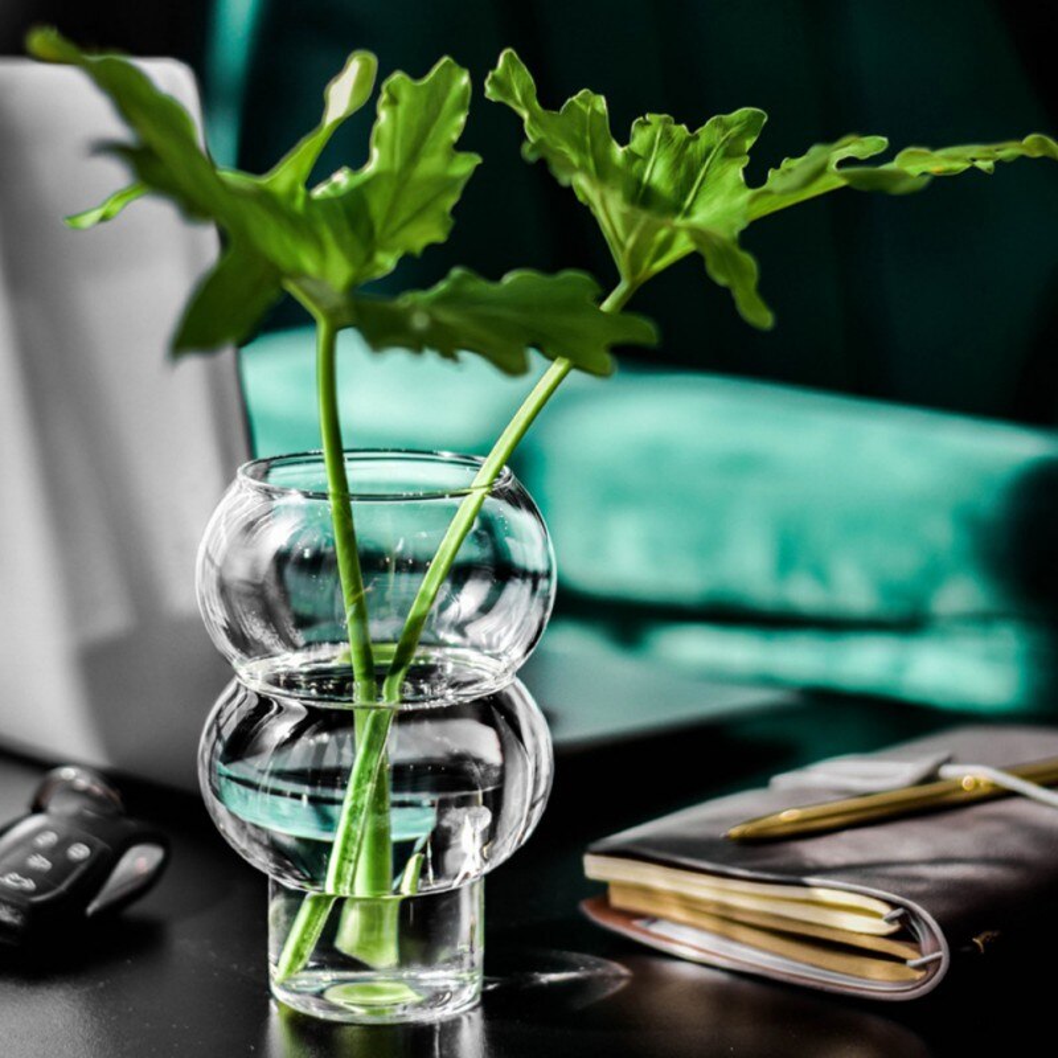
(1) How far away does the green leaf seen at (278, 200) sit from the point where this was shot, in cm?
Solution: roughly 67.7 centimetres
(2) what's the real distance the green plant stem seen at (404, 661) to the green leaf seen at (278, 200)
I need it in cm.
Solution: roughly 15.8 centimetres
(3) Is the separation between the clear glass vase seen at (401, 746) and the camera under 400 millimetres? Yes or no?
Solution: no
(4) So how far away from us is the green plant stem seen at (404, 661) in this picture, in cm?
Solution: roughly 76.7 centimetres
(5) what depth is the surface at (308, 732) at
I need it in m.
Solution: roughly 0.777 metres
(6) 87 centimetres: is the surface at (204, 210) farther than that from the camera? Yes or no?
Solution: no
